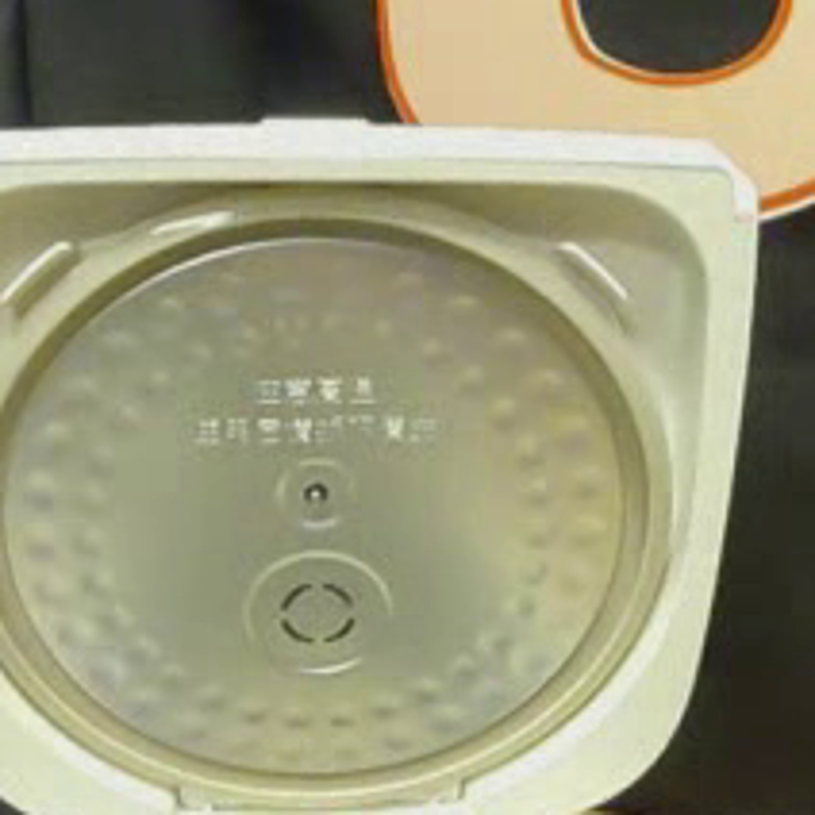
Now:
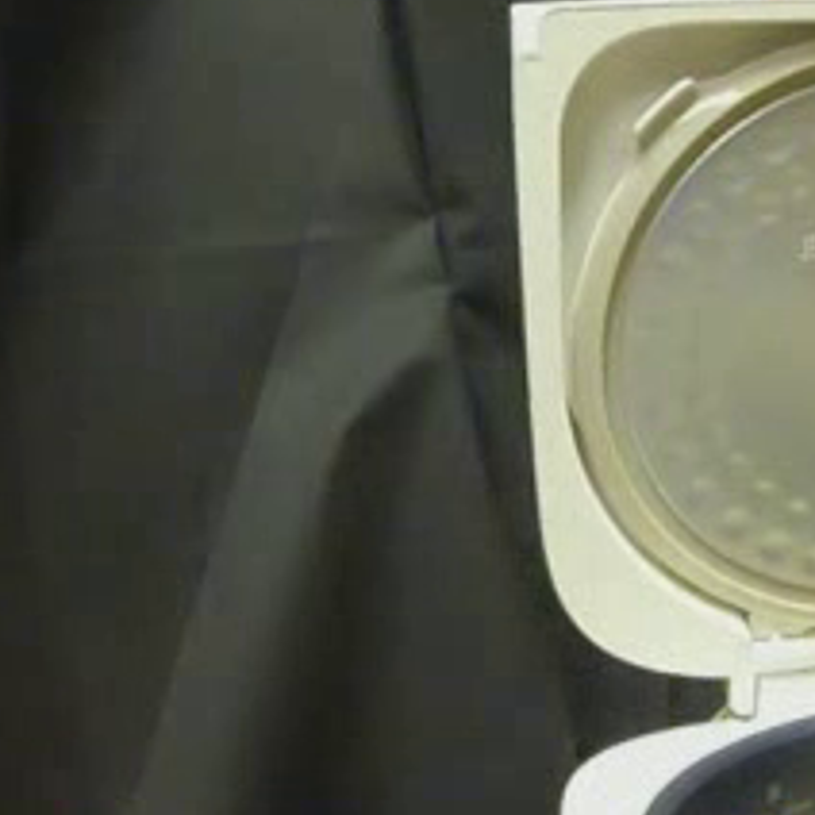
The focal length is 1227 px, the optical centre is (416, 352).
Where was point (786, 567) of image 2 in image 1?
[209, 745]
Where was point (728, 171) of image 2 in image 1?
[115, 344]
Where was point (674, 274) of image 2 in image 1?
[58, 449]
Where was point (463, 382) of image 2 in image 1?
hidden
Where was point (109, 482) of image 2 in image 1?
out of view
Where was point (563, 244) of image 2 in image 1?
out of view
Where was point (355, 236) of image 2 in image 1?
out of view
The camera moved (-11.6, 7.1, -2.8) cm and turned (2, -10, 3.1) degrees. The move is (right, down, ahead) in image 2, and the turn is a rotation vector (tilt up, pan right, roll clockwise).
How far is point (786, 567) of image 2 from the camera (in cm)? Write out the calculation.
Same point in image 1: (209, 745)
Lens distortion: too large to triangulate
Estimated depth ~ 38.6 cm
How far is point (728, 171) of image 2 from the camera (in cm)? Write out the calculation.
Same point in image 1: (115, 344)
Lens distortion: too large to triangulate
Estimated depth ~ 35.3 cm
